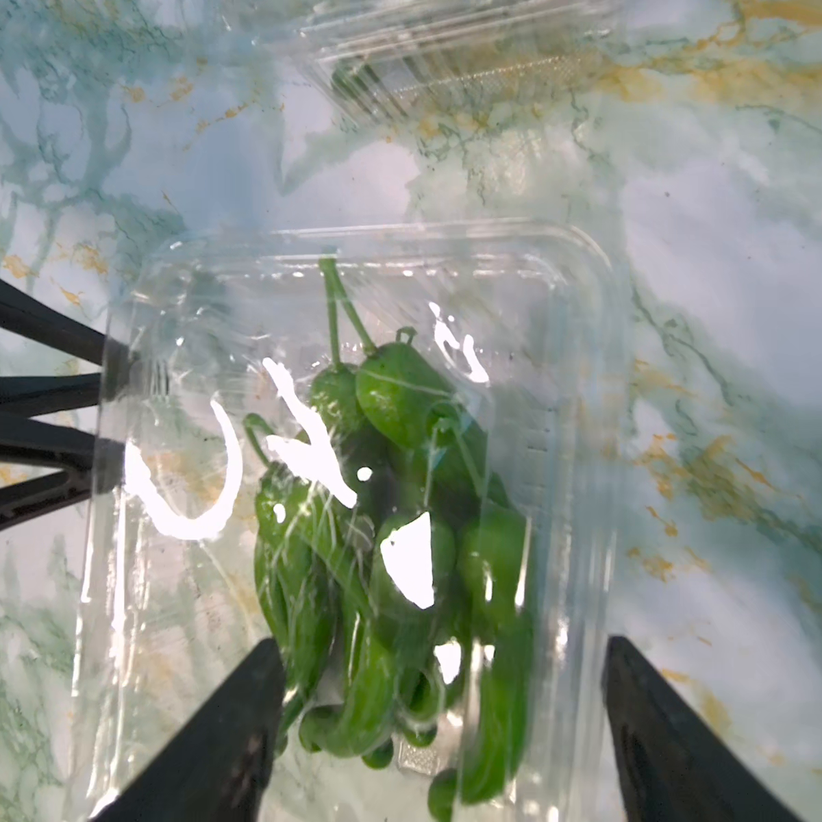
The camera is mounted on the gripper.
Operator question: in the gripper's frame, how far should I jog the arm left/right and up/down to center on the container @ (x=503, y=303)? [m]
The alignment correction needed for the container @ (x=503, y=303) in the gripper's frame is 0.024 m to the right and 0.046 m up.
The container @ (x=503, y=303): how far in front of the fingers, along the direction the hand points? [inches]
3.6 in or so.
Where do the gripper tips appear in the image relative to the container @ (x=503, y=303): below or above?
In the image, the gripper tips are below the container @ (x=503, y=303).
